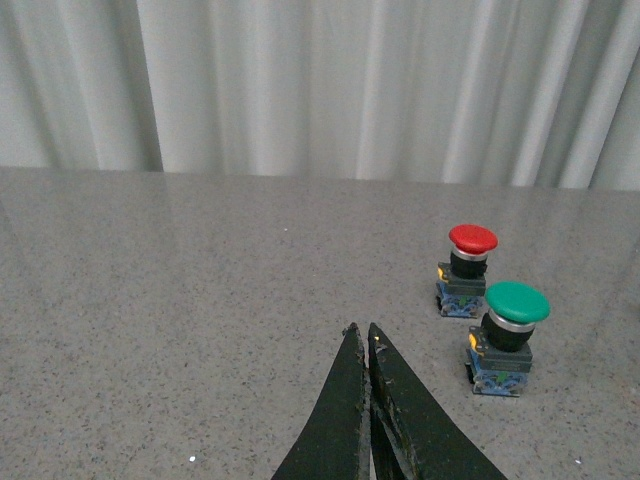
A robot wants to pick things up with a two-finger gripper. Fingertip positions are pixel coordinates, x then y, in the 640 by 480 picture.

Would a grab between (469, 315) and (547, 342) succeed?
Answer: Yes

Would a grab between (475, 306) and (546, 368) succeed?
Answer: Yes

